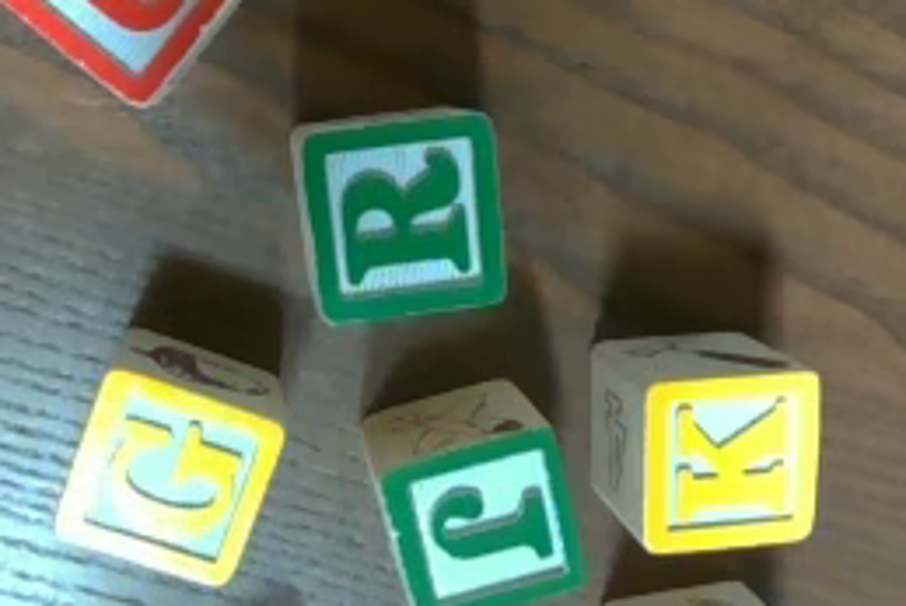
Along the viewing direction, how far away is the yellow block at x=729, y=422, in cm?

About 18.7 centimetres.

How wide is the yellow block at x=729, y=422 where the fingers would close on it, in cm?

Around 2.9 centimetres across.

